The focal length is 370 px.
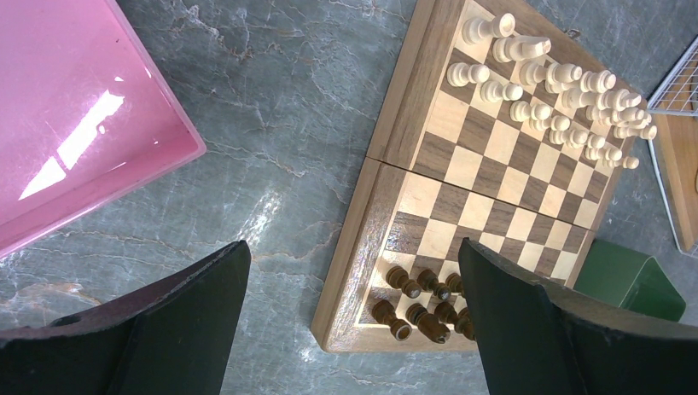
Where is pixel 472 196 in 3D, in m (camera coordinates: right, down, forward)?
(0.098, -0.001, 0.289)

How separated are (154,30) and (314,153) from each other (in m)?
0.112

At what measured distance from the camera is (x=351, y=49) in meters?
0.242

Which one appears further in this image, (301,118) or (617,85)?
(617,85)

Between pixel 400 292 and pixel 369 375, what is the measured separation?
0.100 meters

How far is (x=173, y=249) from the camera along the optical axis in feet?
0.739

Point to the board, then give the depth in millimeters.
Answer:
(396, 106), 251 millimeters

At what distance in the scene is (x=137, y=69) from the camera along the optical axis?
191 mm

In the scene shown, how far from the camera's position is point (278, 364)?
0.280 m

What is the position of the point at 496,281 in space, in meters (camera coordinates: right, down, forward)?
(0.044, 0.025, 0.109)

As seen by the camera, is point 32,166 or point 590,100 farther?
point 590,100

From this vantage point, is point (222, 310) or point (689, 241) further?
point (689, 241)

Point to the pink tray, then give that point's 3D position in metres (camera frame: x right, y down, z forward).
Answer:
(59, 106), at (-0.140, -0.044, 0.181)

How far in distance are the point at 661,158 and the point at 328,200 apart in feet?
1.460

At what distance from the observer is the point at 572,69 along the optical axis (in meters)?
0.247

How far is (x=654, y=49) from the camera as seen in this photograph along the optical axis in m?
0.391

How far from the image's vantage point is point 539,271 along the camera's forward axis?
358 millimetres

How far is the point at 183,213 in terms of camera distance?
22.3cm

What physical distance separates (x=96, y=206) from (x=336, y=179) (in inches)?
5.78
